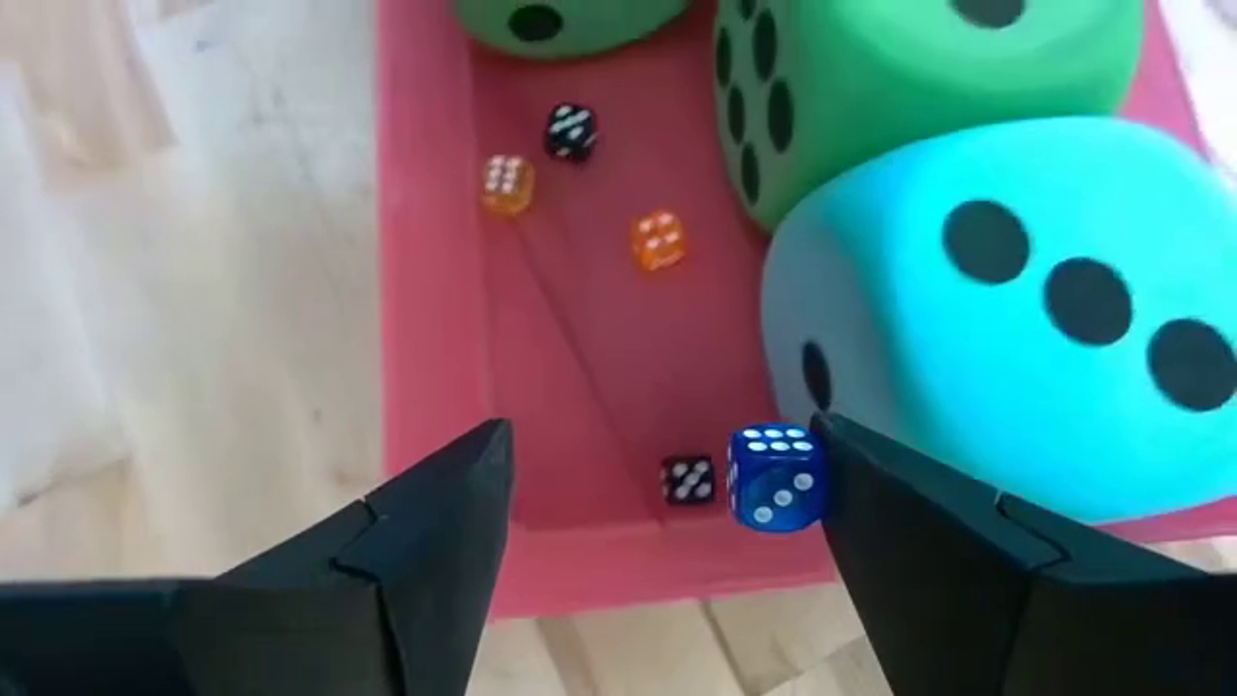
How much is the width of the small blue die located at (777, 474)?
0.6 inches
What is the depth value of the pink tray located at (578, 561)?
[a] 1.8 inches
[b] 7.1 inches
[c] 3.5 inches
b
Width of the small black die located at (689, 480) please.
0.6 inches
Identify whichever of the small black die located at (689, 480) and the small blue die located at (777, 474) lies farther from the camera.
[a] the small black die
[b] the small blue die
a
